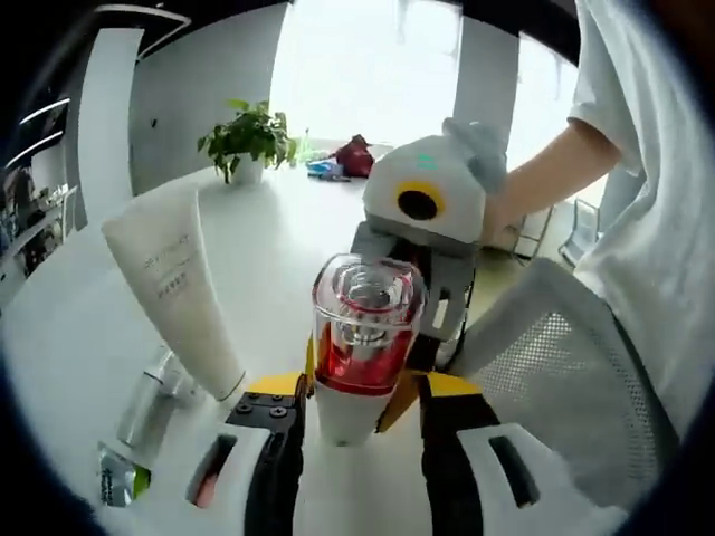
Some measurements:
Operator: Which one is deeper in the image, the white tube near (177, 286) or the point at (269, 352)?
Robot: the point at (269, 352)
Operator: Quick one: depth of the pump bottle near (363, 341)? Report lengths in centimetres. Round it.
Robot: 8 centimetres
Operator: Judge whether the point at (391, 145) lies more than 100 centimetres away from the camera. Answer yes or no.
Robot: yes
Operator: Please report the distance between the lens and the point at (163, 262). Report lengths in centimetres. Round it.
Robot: 9 centimetres
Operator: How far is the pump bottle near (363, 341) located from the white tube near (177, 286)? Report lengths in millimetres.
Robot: 101 millimetres
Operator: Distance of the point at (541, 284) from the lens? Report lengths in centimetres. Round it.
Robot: 17 centimetres
